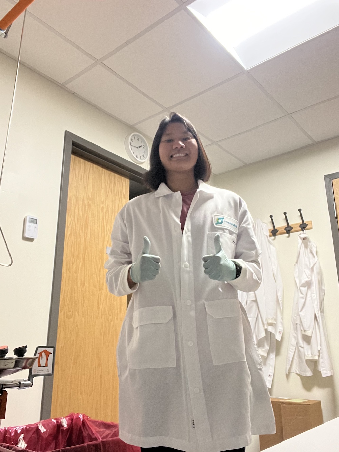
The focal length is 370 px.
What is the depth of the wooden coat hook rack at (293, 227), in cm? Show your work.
Opposite edges: (268, 230), (311, 221)
Physical size ≈ 35.9 cm
Size in pixels = √((311 - 268)² + (230 - 221)²) = 44 px
Distance from the camera = focal length × physical size / size in pixels = 370 × 35.9 / 44 = 301.9 cm
